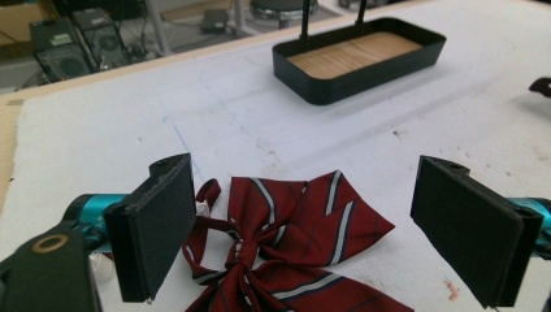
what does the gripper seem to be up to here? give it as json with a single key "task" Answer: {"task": "picking up the bow tie"}
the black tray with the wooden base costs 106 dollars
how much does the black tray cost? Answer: 106 dollars
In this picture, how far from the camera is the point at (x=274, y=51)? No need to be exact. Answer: 31 cm
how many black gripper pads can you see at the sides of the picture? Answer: two
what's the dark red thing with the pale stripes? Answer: a bow tie
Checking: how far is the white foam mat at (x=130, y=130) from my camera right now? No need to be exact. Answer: 26 cm
